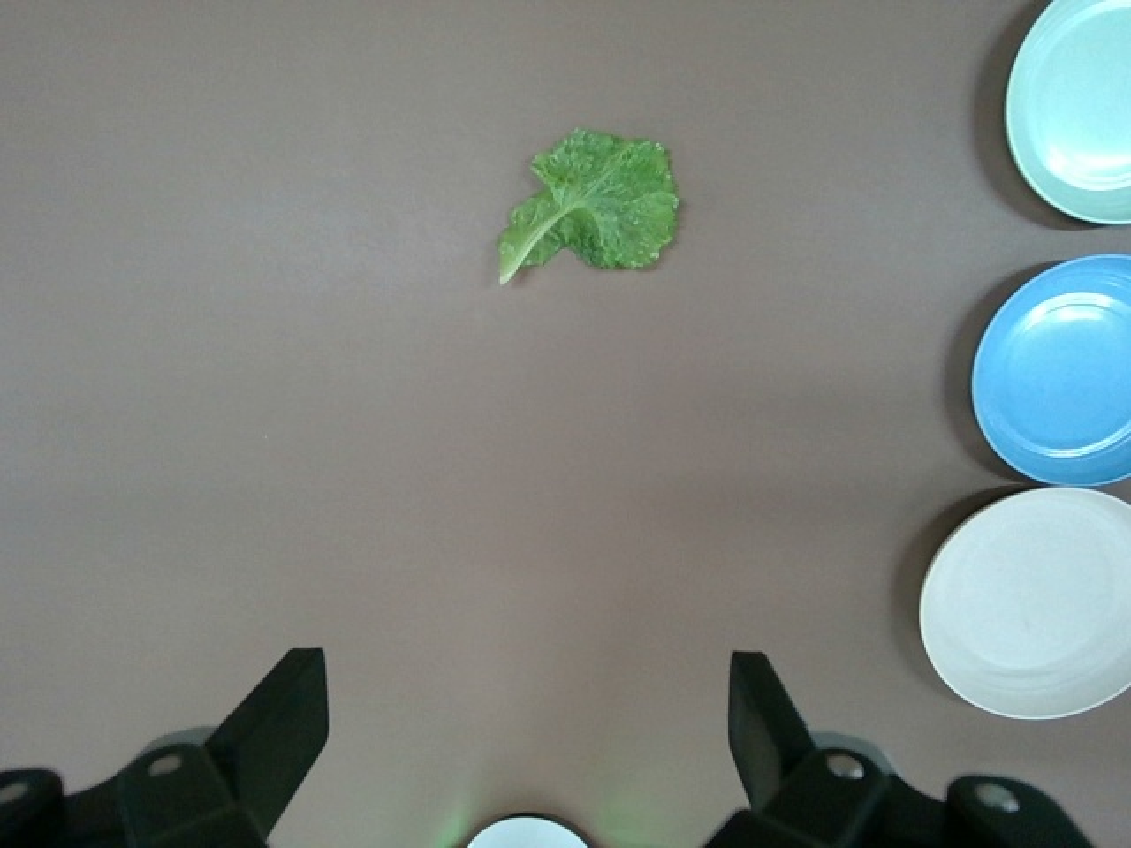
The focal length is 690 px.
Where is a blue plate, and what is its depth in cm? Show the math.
Position in the image: (1054, 352)
Edge pixels: (1051, 269), (1051, 483)
Apparent span = 483 - 269 = 214 px
Actual span ≈ 18.5 cm
Distance from the camera = focal length × actual span / apparent span = 690 × 18.5 / 214 = 59.6 cm
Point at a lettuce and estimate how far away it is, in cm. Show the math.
Position in the image: (607, 204)
Edge pixels: (515, 209), (675, 190)
Apparent span = √((675 - 515)² + (209 - 190)²) = 161 px
Actual span ≈ 13.6 cm
Distance from the camera = focal length × actual span / apparent span = 690 × 13.6 / 161 = 58.3 cm
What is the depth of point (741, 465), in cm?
62.6
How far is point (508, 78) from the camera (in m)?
0.57
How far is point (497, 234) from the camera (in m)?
0.60
